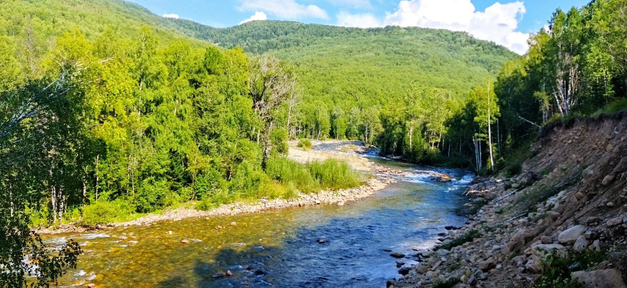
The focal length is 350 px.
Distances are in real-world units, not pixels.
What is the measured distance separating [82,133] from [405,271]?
13.7 m

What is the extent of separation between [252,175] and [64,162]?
20718 millimetres

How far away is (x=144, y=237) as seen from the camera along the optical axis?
823 inches

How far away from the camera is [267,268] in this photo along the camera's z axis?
55.2ft

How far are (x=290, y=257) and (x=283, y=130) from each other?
778 inches

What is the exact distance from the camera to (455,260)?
14.3 m

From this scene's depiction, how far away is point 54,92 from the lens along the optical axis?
9414 millimetres

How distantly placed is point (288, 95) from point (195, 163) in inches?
554

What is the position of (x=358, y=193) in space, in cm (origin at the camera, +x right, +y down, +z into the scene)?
(451, 498, 3456)

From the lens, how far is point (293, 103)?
4672 centimetres

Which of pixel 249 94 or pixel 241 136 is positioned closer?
pixel 241 136

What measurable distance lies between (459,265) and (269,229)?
1346cm

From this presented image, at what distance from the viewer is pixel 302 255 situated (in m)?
18.6

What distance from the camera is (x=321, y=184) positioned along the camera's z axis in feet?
116

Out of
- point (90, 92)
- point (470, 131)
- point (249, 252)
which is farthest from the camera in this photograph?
point (470, 131)

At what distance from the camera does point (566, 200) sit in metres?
12.7

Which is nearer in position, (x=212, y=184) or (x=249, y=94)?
(x=212, y=184)

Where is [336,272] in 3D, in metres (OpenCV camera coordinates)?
(1.10, 6.08, 16.38)

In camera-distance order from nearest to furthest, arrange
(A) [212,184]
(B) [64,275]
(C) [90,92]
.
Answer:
1. (C) [90,92]
2. (B) [64,275]
3. (A) [212,184]

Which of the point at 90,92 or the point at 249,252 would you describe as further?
the point at 249,252

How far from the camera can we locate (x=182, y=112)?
27.7 meters

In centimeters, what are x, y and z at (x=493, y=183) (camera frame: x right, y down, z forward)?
(1853, 408, 3572)

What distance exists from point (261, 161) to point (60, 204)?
16.1m
